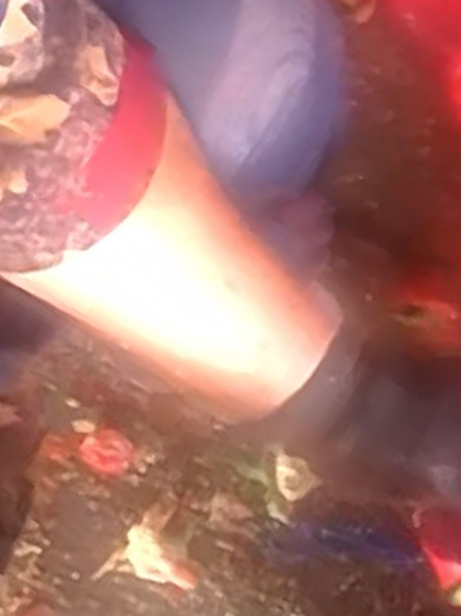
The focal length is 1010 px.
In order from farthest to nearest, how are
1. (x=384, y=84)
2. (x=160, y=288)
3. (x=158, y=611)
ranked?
1. (x=384, y=84)
2. (x=158, y=611)
3. (x=160, y=288)

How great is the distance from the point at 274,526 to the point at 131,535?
0.102 meters

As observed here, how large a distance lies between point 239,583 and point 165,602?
0.179ft

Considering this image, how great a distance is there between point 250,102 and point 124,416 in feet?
1.432

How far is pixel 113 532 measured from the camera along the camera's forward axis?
762mm

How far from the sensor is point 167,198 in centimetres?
36.5

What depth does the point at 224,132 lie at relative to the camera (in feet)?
1.260

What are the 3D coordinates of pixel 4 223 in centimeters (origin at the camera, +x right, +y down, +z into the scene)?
(-7.3, -2.8, 33.1)

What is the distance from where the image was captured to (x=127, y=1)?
374 millimetres

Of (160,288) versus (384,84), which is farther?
(384,84)

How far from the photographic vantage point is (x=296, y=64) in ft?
1.259

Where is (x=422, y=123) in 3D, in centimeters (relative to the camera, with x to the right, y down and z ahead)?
(16.0, -15.3, 82.5)

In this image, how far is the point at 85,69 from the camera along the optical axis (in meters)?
0.328

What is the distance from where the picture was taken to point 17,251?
1.123ft

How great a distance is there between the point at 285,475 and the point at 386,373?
35.7 cm

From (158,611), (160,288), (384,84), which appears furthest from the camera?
(384,84)

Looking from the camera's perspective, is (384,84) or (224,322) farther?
(384,84)

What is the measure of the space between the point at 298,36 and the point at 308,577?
1.516 ft

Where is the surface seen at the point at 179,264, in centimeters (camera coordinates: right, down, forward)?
(-1.8, -1.6, 36.7)

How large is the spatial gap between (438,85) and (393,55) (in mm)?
59

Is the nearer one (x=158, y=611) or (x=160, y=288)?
(x=160, y=288)

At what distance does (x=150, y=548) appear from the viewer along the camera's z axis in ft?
2.388

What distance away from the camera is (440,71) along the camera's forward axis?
2.664 feet
